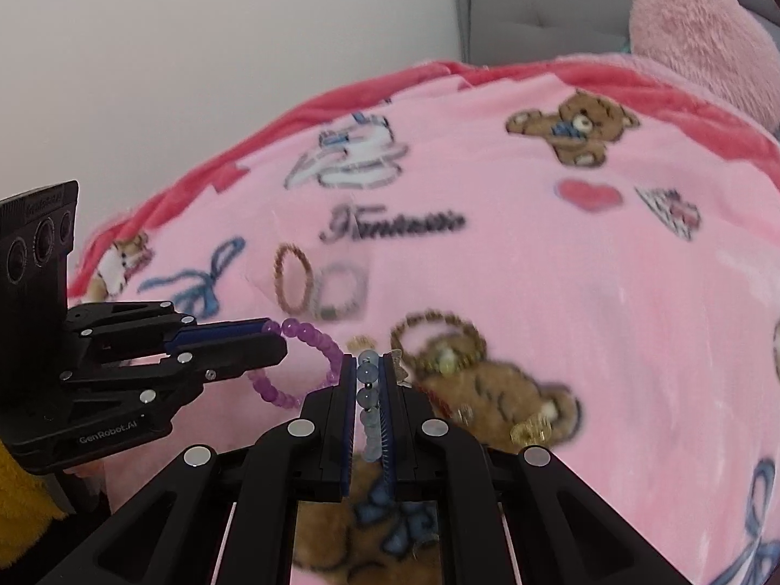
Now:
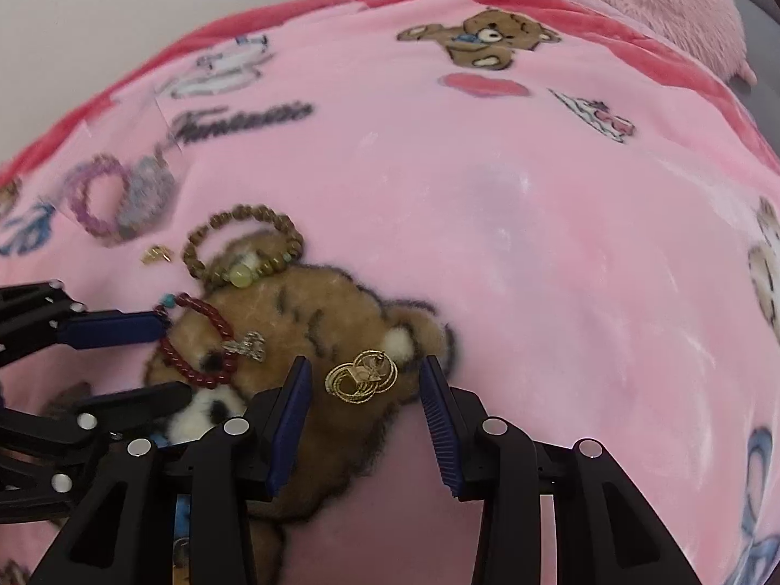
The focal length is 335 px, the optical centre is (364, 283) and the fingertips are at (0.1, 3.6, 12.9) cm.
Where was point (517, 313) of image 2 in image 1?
[615, 390]
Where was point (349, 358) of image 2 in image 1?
[523, 420]
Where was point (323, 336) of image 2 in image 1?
[506, 408]
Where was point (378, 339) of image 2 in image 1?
[538, 408]
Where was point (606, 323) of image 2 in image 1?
[666, 393]
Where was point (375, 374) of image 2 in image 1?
[538, 429]
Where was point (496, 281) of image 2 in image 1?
[605, 369]
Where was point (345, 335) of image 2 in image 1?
[519, 407]
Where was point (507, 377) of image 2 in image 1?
[609, 429]
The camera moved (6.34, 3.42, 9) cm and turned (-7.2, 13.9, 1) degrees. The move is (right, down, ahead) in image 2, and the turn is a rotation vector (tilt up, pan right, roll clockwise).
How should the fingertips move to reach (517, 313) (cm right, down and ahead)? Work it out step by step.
Same point in image 1: (615, 390)
Lens distortion: too large to triangulate
Depth by eye ≈ 13.2 cm
Right of the camera ≈ 6.6 cm
Down from the camera ≈ 1.3 cm
Offset = (right, down, depth) - fingertips = (6.6, 1.3, 13.2) - (0.1, 3.6, 12.9) = (6.5, -2.3, 0.3) cm
Between the fingers? no
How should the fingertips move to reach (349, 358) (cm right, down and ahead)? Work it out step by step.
Same point in image 1: (523, 420)
Lens distortion: too large to triangulate
Depth by eye ≈ 13.1 cm
Right of the camera = (x - centre x) * depth / focal length = (349 - 364) * 13.1 / 335 = -0.6 cm
Down from the camera = (y - centre y) * depth / focal length = (358 - 283) * 13.1 / 335 = 2.9 cm
Offset = (right, down, depth) - fingertips = (-0.6, 2.9, 13.1) - (0.1, 3.6, 12.9) = (-0.7, -0.7, 0.2) cm
Between the fingers? yes
